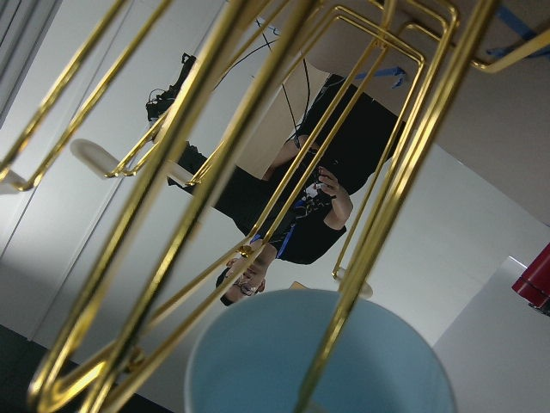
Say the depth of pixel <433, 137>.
about 4 in
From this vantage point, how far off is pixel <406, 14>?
about 10 in
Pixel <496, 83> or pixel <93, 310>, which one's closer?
pixel <93, 310>
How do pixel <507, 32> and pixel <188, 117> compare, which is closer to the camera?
pixel <188, 117>
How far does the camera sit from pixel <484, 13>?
about 4 in
